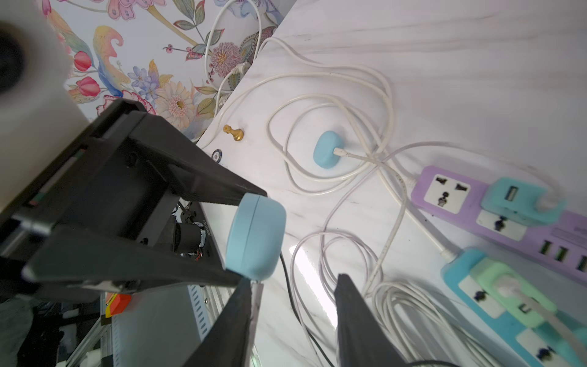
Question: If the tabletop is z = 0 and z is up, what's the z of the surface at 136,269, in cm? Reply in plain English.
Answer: Relative to the tabletop, the height of the surface at 136,269 is 27.6cm.

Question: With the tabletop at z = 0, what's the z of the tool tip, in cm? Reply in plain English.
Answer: To bring its tips level with the tabletop, the hand must descend 22.9cm.

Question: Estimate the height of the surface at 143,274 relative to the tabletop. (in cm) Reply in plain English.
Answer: The surface at 143,274 is 27.3cm above the tabletop.

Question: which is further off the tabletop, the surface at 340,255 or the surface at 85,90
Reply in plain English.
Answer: The one that's higher is the surface at 85,90.

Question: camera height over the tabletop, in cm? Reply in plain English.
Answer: The camera is 31.8cm above the tabletop.

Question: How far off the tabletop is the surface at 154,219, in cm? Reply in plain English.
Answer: The surface at 154,219 is 25.3cm above the tabletop.

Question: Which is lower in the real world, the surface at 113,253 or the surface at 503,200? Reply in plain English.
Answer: The one that's lower is the surface at 503,200.

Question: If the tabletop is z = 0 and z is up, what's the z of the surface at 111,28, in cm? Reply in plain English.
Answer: The surface at 111,28 is 25.0cm above the tabletop.

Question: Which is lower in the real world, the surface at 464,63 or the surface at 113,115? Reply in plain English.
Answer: The one that's lower is the surface at 464,63.

